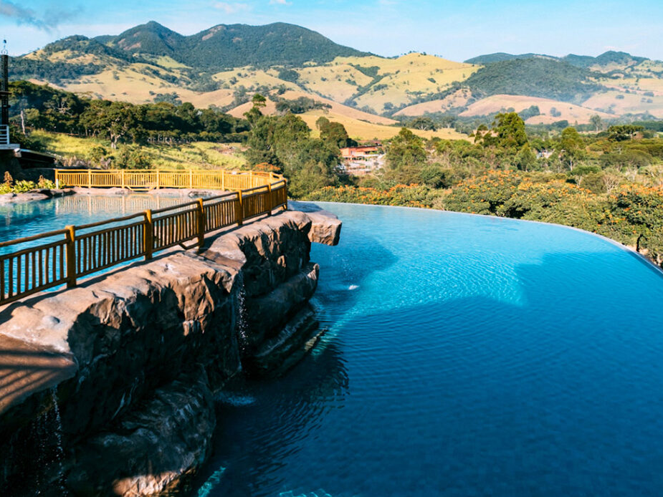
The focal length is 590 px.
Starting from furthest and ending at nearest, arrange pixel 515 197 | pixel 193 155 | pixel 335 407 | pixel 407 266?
pixel 193 155 > pixel 515 197 > pixel 407 266 > pixel 335 407

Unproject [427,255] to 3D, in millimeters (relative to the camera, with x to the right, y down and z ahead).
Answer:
(3093, 219, 18883)

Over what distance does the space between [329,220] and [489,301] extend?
4608 mm

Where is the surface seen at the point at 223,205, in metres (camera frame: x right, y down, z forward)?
(-2.05, -0.81, 11.25)

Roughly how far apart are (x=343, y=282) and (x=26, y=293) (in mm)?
10478

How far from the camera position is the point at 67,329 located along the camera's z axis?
5.69 m

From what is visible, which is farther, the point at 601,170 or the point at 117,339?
the point at 601,170

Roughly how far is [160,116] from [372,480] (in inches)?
2378

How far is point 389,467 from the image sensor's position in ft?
23.3

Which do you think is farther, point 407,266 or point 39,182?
point 39,182

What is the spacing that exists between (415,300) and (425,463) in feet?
23.0

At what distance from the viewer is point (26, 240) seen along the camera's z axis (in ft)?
21.5

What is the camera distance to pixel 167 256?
28.7 ft

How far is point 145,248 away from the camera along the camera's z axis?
8.43 m

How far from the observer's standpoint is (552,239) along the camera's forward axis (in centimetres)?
2191

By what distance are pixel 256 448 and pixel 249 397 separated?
1.58m

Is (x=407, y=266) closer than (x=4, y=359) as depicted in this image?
No

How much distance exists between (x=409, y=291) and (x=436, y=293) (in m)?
0.68

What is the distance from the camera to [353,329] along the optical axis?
12.2 metres

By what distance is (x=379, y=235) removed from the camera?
22.7 meters

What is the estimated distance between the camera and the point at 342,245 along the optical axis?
2067cm

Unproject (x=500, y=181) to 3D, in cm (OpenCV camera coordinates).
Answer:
(875, -346, 3030)

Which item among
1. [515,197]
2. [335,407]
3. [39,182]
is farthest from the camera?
[515,197]
